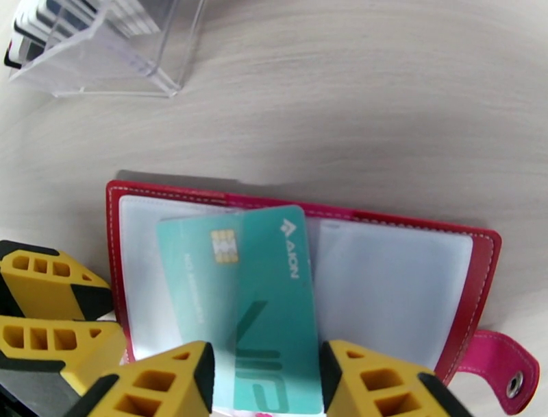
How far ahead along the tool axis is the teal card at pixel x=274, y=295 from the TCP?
about 0.8 centimetres

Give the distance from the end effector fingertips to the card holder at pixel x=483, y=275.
about 8.0 centimetres

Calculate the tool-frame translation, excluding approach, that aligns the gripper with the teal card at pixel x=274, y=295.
left: 0.1 centimetres and up: 2.2 centimetres

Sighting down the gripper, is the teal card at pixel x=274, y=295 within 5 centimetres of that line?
yes

